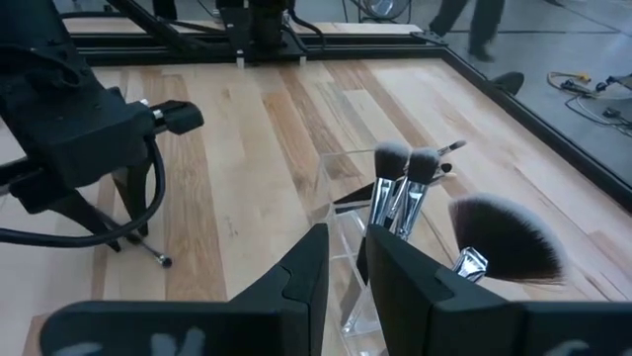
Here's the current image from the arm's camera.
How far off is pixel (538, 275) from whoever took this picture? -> Close to 161 mm.
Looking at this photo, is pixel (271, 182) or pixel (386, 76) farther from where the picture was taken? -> Pixel (386, 76), by depth.
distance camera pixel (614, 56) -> Maybe 3364 mm.
